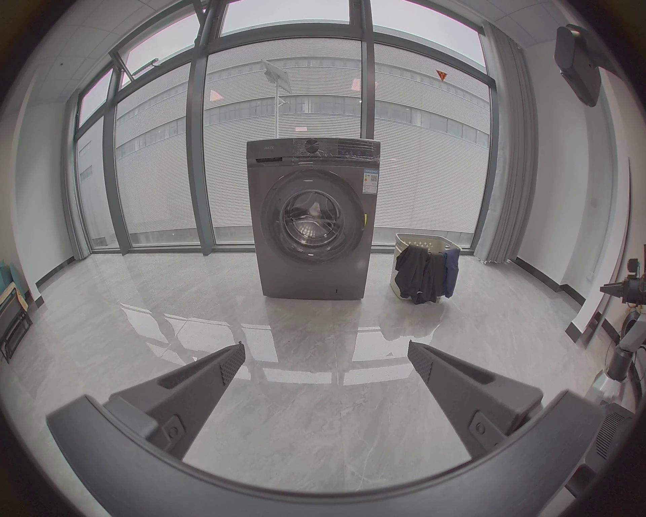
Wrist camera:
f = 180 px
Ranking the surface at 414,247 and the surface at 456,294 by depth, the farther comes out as the surface at 456,294.
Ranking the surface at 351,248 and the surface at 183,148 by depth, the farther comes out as the surface at 183,148.
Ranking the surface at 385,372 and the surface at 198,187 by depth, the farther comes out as the surface at 198,187.
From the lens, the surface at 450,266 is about 83cm away.
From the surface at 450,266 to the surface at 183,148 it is 230cm.
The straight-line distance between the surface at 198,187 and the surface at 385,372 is 189cm.
